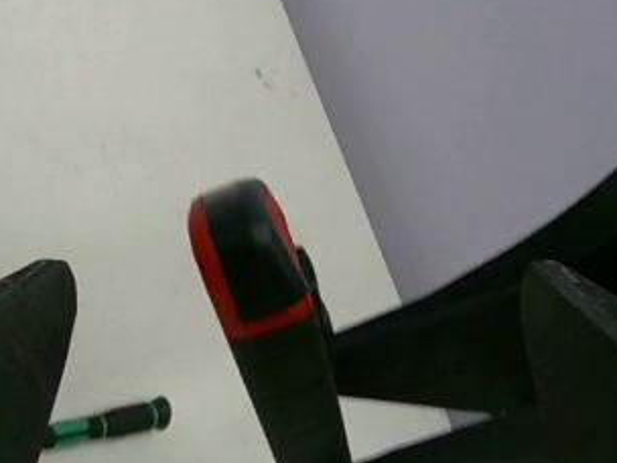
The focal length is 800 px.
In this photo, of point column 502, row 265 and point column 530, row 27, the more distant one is point column 530, row 27.
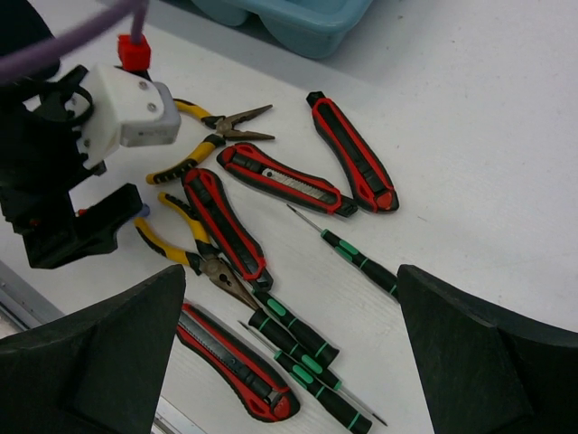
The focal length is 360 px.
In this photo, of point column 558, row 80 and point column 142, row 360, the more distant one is point column 558, row 80.
